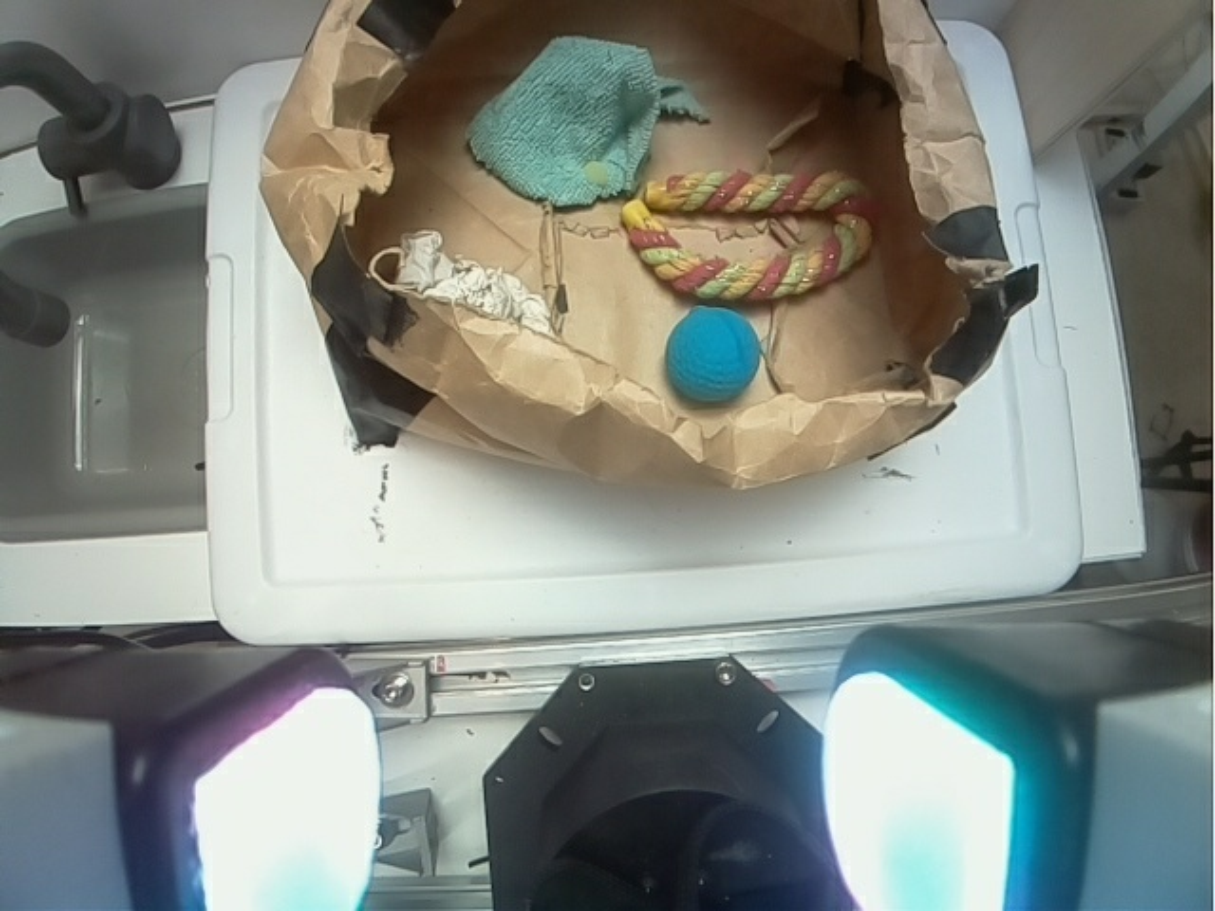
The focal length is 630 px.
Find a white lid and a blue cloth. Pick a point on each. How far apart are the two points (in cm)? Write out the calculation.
White lid: at (646, 539), depth ≈ 28.1 cm
Blue cloth: at (566, 124), depth ≈ 27.7 cm
Offset in the image plane ≈ 19.0 cm
Depth offset = 28.1 - 27.7 = 0.4 cm
Straight-line distance = √(offset in the image plane² + depth offset²) = √(19.0² + 0.4²) = 19.0 cm
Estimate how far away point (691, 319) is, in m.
0.27
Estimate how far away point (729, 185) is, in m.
0.28
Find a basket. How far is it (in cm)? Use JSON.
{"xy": [570, 391], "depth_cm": 18.2}
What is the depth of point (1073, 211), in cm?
29.3
